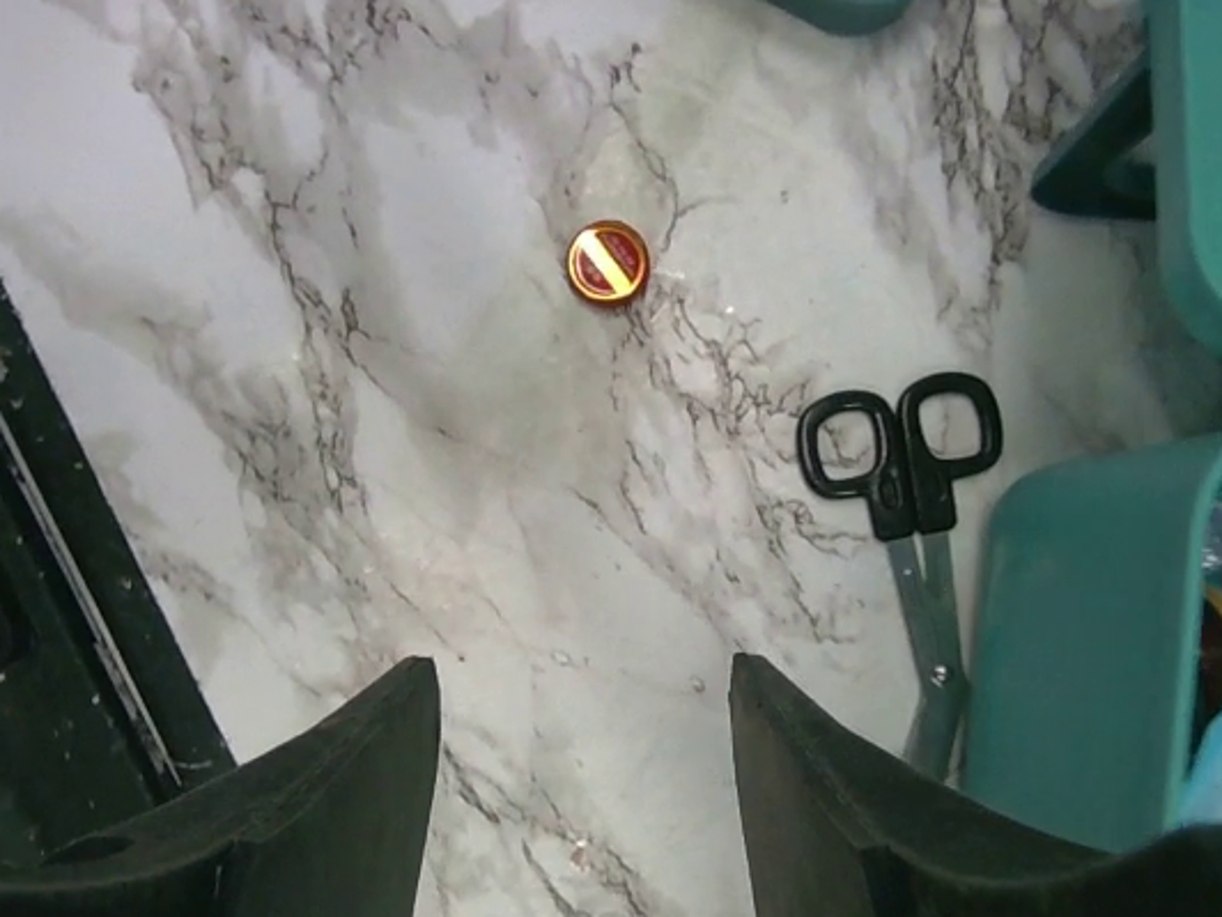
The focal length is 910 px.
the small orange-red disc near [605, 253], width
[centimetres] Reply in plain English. From the image, the width of the small orange-red disc near [605, 253] is estimated at 2.5 centimetres.
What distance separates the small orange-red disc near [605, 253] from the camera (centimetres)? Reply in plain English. The distance from the camera to the small orange-red disc near [605, 253] is 27.6 centimetres.
